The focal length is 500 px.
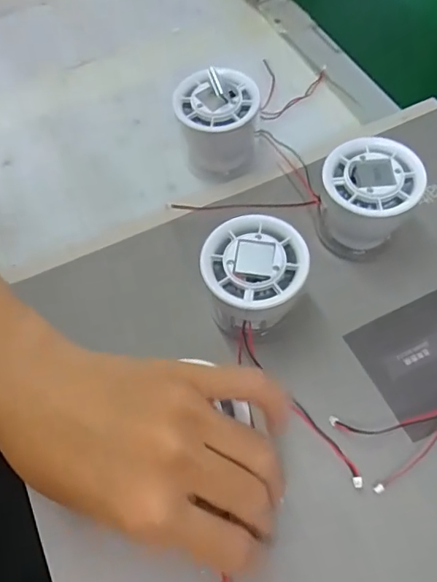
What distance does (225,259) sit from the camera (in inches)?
10.73

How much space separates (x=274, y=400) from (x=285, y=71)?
312mm

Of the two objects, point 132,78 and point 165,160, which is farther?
point 132,78

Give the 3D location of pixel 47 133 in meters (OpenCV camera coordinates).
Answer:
(-0.137, -0.126, 0.401)

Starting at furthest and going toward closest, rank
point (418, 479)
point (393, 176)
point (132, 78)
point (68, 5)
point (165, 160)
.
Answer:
point (68, 5) > point (132, 78) > point (165, 160) > point (393, 176) > point (418, 479)

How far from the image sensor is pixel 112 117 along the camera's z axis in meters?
0.41

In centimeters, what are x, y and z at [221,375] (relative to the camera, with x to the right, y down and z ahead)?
(0.1, 3.4, 20.3)

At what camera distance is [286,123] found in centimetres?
39.5

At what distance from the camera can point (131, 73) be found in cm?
42.3

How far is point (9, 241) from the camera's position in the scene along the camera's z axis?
0.35 meters

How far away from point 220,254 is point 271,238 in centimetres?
3.0

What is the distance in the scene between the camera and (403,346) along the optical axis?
300mm

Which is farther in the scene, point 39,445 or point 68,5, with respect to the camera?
point 68,5

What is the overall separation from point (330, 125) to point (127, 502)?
0.33 meters

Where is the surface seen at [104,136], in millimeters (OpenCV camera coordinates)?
(-90, -123, 398)

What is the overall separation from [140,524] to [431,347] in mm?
204

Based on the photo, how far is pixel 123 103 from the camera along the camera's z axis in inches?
16.20

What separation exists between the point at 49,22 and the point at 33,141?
185 millimetres

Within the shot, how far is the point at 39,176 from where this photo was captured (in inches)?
15.05

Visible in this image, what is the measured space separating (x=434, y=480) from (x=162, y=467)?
16.0 cm

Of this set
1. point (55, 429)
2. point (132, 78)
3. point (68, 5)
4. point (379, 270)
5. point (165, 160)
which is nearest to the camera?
point (55, 429)

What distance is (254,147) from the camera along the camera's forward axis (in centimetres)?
36.9
